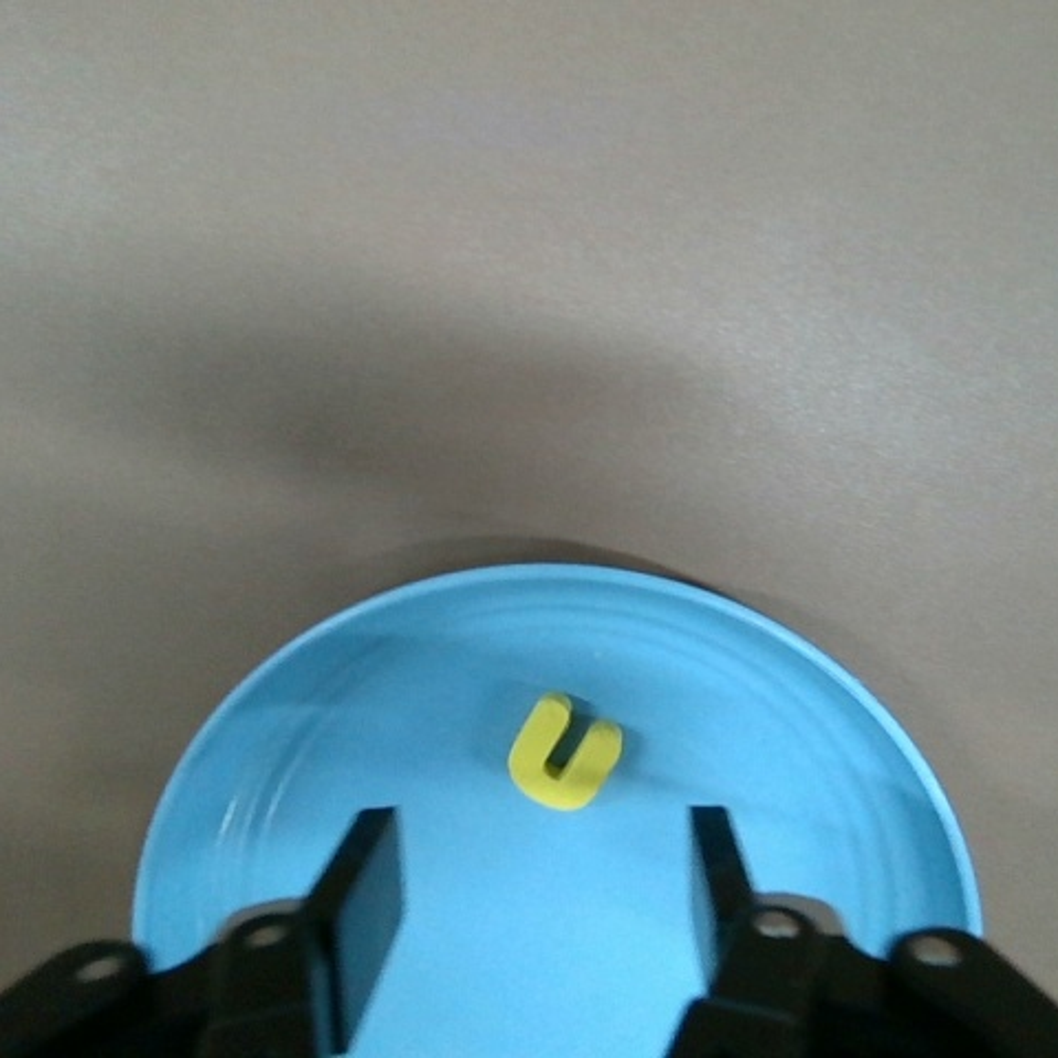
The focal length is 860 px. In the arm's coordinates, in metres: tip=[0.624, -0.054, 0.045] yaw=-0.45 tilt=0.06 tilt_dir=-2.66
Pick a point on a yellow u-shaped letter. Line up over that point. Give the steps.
Yellow u-shaped letter: at (563, 790)
Spot straight below the gripper: (555, 772)
Error right in the image: about 0.001 m
Error up in the image: about -0.004 m
Image right, in the arm's axes = (cos(yaw), sin(yaw)) = (cos(-0.45), sin(-0.45)) = (0.900, -0.435)
Image up, in the arm's axes = (-sin(yaw), cos(yaw)) = (0.435, 0.900)
Move = error right * image right + error up * image up = 0.001 * (0.900, -0.435) + (-0.004) * (0.435, 0.900) = (-0.001, -0.004) m
Target = tip + move = (0.624, -0.054) + (-0.001, -0.004) = (0.623, -0.058) m
Distance to move = sqrt((-0.001)^2 + (-0.004)^2) = 0.004 m
Lined up before moving (within 0.02 m)? 0.004 < 0.02, so yes
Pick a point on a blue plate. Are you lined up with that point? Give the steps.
Blue plate: at (331, 748)
Spot straight below the gripper: (555, 772)
Error right in the image: about -0.055 m
Error up in the image: about 0.002 m
Image right, in the arm's axes = (cos(yaw), sin(yaw)) = (cos(-0.45), sin(-0.45)) = (0.900, -0.435)
Image up, in the arm's axes = (-sin(yaw), cos(yaw)) = (0.435, 0.900)
Move = error right * image right + error up * image up = -0.055 * (0.900, -0.435) + 0.002 * (0.435, 0.900) = (-0.049, 0.026) m
Target = tip + move = (0.624, -0.054) + (-0.049, 0.026) = (0.575, -0.028) m
Distance to move = sqrt((-0.049)^2 + 0.026^2) = 0.055 m
Lined up (within 0.02 m)? 0.055 >= 0.02, so no
